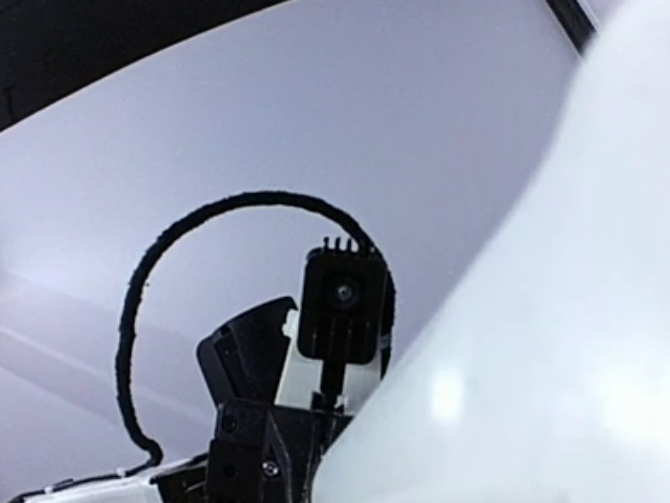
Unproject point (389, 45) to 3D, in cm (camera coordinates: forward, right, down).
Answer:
(73.9, 6.9, -27.3)

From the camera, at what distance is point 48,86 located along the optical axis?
3213 mm

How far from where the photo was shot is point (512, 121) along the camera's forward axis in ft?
2.37

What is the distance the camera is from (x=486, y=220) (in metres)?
0.70

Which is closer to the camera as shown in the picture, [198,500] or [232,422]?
[232,422]

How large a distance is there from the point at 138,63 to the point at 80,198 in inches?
7.72

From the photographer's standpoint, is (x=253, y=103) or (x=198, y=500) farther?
(x=253, y=103)

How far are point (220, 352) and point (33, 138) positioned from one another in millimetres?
554

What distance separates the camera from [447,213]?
2.301 ft

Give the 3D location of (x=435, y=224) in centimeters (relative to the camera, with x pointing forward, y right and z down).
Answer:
(69.9, 12.1, -3.3)

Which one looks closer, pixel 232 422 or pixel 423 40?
pixel 232 422

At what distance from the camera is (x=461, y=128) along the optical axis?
720 mm

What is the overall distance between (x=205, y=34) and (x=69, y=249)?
334 mm

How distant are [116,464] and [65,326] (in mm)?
183

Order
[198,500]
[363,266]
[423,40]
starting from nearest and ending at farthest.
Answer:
[363,266] < [198,500] < [423,40]

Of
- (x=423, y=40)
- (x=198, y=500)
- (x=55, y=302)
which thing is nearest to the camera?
(x=198, y=500)

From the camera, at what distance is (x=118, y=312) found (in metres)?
0.69

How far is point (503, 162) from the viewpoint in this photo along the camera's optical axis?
2.337 ft

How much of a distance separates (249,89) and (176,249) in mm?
223

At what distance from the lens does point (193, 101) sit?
2.389 feet

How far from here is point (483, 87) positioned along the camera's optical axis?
2.394 feet

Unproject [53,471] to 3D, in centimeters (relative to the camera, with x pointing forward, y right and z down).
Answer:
(64.8, -36.0, 27.4)

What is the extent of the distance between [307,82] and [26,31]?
2765 mm
